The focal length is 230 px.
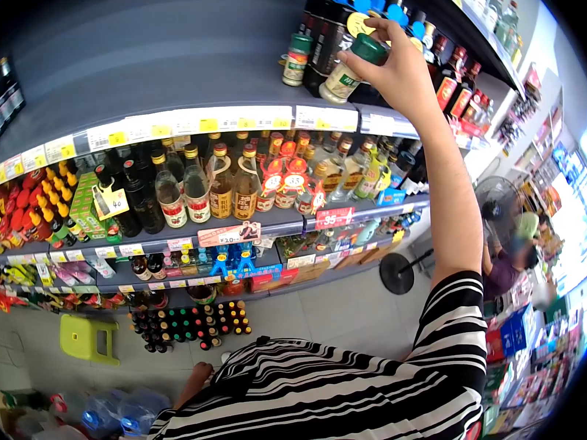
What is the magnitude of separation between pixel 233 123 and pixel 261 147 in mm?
287

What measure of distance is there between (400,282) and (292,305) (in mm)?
985

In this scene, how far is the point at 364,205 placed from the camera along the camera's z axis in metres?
0.813

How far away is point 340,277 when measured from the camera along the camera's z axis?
1.561 m

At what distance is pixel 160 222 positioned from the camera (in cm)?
54.8

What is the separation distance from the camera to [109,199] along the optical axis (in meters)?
0.381

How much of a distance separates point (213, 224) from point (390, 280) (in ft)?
5.400

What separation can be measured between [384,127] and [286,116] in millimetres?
226

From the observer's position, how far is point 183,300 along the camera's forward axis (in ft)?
3.945

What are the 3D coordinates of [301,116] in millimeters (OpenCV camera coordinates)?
(17, -176, 358)

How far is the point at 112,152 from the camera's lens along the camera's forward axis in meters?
0.406

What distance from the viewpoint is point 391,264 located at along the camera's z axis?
171.2 centimetres

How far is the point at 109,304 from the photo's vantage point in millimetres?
904

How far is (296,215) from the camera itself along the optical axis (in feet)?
2.343

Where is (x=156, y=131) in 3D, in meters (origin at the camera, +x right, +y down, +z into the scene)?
(-0.202, -0.134, 0.273)

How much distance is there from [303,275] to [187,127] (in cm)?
108.7

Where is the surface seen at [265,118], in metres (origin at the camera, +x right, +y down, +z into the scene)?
(-0.043, -0.164, 0.336)
